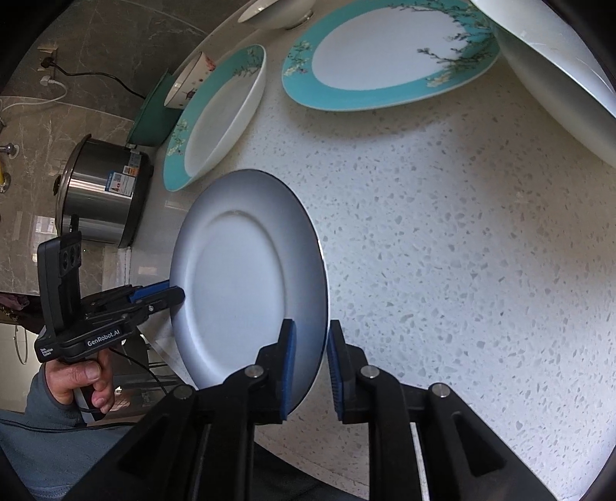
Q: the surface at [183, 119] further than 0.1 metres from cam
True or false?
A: true
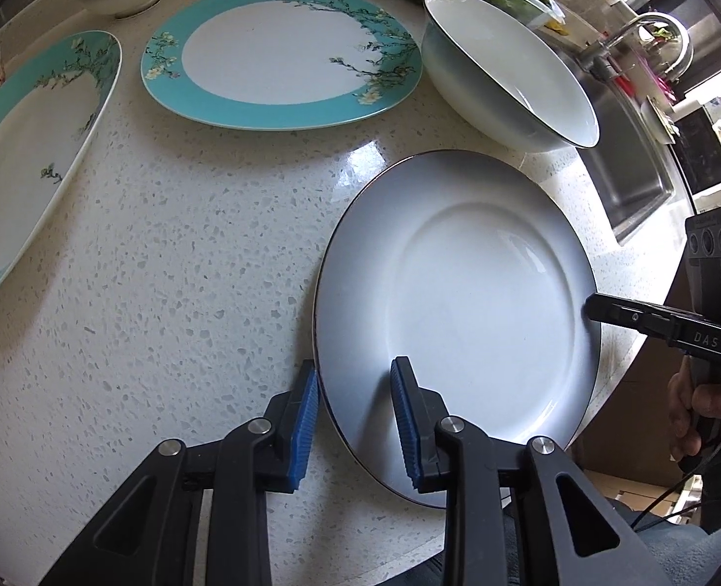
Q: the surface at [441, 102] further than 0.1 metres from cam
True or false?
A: true
